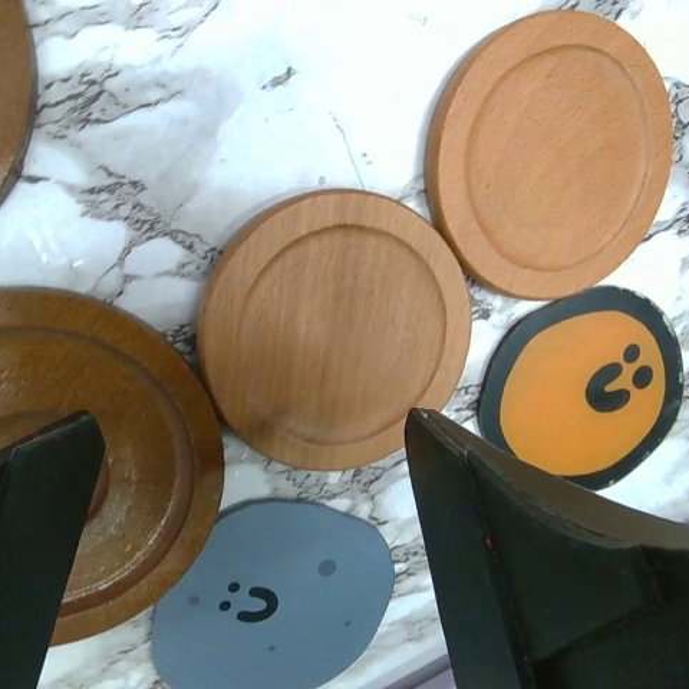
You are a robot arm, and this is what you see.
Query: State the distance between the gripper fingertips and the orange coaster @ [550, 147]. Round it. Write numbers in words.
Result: thirteen centimetres
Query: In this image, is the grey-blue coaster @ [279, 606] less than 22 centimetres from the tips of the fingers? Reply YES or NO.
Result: YES
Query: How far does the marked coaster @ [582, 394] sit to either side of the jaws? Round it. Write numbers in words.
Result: right twelve centimetres
